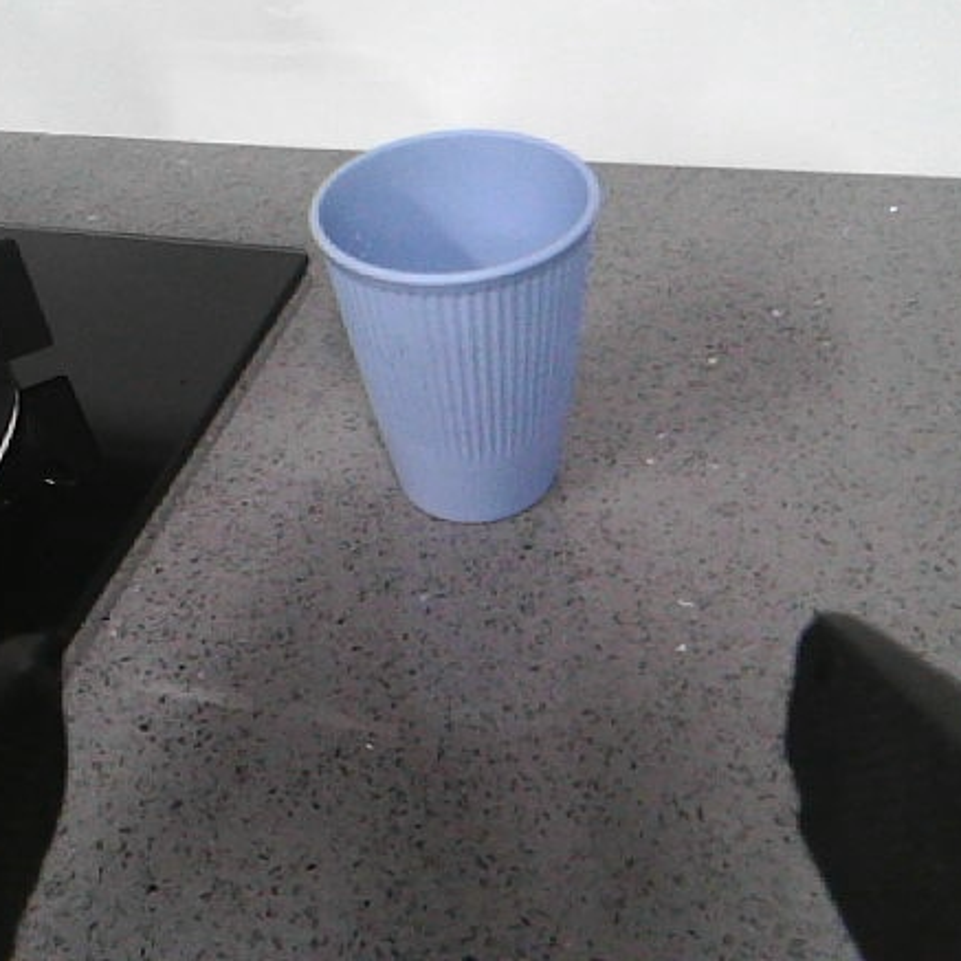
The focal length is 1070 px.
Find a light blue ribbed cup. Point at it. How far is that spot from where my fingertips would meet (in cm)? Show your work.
Where the fingertips would meet: pixel (441, 702), depth ~ 11.7 cm
Light blue ribbed cup: pixel (454, 236), depth ~ 34.7 cm
Ahead = object depth - fingertip depth = 34.7 - 11.7 = 23.0 cm
Right of the fingertips ~ 0.6 cm
Down from the fingertips ~ -8.8 cm
Total distance = sqrt(ahead**2 + right**2 + down**2) = sqrt(23.0**2 + 0.6**2 + (-8.8)**2) = 24.6 cm
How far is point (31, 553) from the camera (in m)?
0.351
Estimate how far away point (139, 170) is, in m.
0.559
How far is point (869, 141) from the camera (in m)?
0.493
